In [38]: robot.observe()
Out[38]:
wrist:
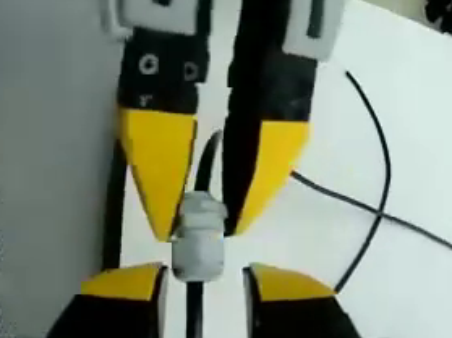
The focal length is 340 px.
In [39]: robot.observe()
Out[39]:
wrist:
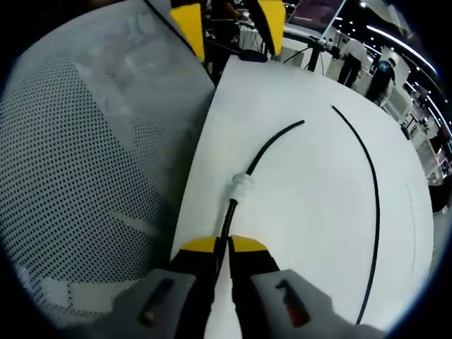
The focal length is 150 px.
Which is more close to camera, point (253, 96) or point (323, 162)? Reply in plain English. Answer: Point (323, 162) is closest.
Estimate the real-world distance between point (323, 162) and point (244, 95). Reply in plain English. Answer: Approximately 18.6cm.
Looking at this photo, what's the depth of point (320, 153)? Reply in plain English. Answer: Approximately 19.5cm.
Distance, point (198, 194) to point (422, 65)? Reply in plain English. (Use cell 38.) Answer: Approximately 70.6cm.
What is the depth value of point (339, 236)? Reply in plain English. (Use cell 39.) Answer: 13.1cm from the camera.
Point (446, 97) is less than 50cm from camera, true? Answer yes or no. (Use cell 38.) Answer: No
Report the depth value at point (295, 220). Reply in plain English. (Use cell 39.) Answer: Around 14.5cm.
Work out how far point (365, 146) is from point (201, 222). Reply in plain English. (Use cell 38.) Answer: I get 39.8cm.
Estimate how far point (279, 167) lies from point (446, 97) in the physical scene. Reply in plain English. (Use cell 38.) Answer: Around 67.3cm, point to point.
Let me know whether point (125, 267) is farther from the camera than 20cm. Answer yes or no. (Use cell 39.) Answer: No
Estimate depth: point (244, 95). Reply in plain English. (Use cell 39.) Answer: Its depth is about 26.1cm.
